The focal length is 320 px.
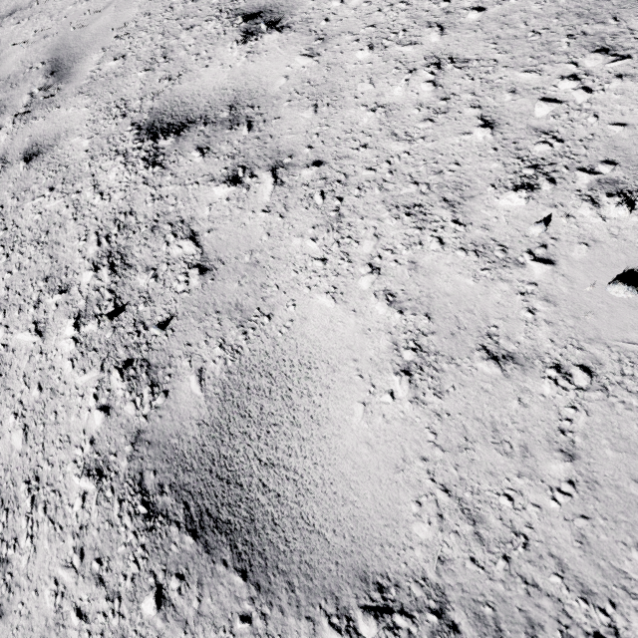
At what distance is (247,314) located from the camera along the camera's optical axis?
133 cm

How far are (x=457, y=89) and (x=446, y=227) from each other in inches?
28.3

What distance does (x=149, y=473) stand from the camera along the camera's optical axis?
1215mm

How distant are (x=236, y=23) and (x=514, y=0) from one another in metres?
1.87

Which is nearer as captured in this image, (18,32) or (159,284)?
(159,284)

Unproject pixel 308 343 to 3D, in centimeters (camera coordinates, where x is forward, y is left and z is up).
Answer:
(120, 4, -9)

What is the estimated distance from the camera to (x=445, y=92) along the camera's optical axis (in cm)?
142

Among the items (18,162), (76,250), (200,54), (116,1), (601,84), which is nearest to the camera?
(601,84)

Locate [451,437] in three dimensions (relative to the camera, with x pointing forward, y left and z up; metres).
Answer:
(0.95, -0.39, -0.35)

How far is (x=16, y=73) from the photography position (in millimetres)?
3553

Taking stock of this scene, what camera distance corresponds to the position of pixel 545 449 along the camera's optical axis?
873 mm

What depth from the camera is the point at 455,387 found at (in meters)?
0.99

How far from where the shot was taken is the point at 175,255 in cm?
159

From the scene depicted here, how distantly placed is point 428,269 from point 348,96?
1.09 meters

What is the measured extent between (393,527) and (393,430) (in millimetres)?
266

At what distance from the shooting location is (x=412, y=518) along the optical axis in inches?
35.8

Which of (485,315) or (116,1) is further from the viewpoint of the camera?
(116,1)

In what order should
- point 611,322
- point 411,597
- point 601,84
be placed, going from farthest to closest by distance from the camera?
point 601,84 → point 611,322 → point 411,597

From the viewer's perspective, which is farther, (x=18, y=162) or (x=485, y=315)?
(x=18, y=162)

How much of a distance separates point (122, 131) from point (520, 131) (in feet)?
8.02

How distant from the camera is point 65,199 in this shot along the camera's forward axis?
6.86 ft

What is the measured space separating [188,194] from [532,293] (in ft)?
5.45

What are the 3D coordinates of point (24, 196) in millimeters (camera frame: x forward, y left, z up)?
(2291, 2116, 877)
